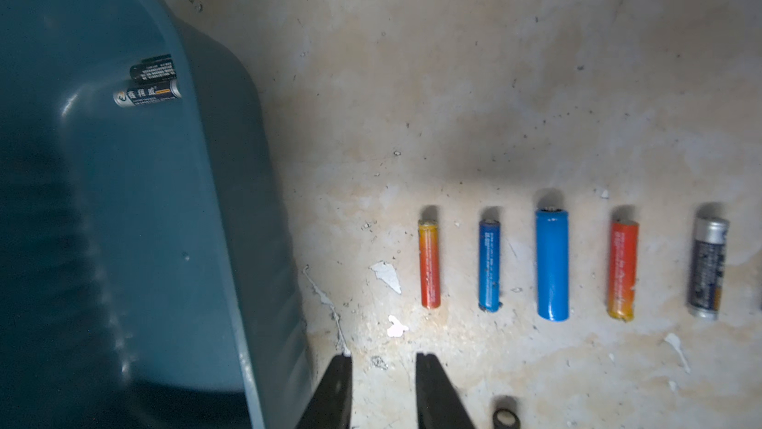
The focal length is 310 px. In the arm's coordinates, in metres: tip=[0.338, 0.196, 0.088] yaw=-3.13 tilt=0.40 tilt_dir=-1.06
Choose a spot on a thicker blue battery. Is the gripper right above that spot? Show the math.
Thicker blue battery: pixel (552, 220)
Spot straight below the gripper: (399, 279)
Gap right in the image ≈ 0.070 m
Gap up in the image ≈ 0.035 m
Image right, in the arm's axes = (cos(yaw), sin(yaw)) = (cos(-3.13), sin(-3.13)) = (-1.000, -0.012)
Image up, in the arm's axes = (-sin(yaw), cos(yaw)) = (0.012, -1.000)
Move = gap right × image right + gap up × image up = 0.070 × (-1.000, -0.012) + 0.035 × (0.012, -1.000) = (-0.070, -0.036) m
Goal = tip + move = (0.338, 0.196) + (-0.070, -0.036) = (0.268, 0.160) m
Length of the move = √((-0.070)² + (-0.036)²) = 0.079 m
Lined up (within 0.02 m)? 0.079 ≥ 0.02, so no
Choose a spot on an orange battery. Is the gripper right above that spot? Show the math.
Orange battery: pixel (623, 231)
Spot straight below the gripper: (399, 279)
Gap right in the image ≈ 0.101 m
Gap up in the image ≈ 0.031 m
Image right, in the arm's axes = (cos(yaw), sin(yaw)) = (cos(-3.13), sin(-3.13)) = (-1.000, -0.012)
Image up, in the arm's axes = (-sin(yaw), cos(yaw)) = (0.012, -1.000)
Move = gap right × image right + gap up × image up = 0.101 × (-1.000, -0.012) + 0.031 × (0.012, -1.000) = (-0.101, -0.032) m
Goal = tip + move = (0.338, 0.196) + (-0.101, -0.032) = (0.237, 0.164) m
Length of the move = √((-0.101)² + (-0.032)²) = 0.106 m
Lined up (within 0.02 m)? 0.106 ≥ 0.02, so no
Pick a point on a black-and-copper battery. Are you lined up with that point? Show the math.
Black-and-copper battery: pixel (709, 235)
Spot straight below the gripper: (399, 279)
Gap right in the image ≈ 0.135 m
Gap up in the image ≈ 0.030 m
Image right, in the arm's axes = (cos(yaw), sin(yaw)) = (cos(-3.13), sin(-3.13)) = (-1.000, -0.012)
Image up, in the arm's axes = (-sin(yaw), cos(yaw)) = (0.012, -1.000)
Move = gap right × image right + gap up × image up = 0.135 × (-1.000, -0.012) + 0.030 × (0.012, -1.000) = (-0.135, -0.032) m
Goal = tip + move = (0.338, 0.196) + (-0.135, -0.032) = (0.203, 0.164) m
Length of the move = √((-0.135)² + (-0.032)²) = 0.139 m
Lined up (within 0.02 m)? 0.139 ≥ 0.02, so no
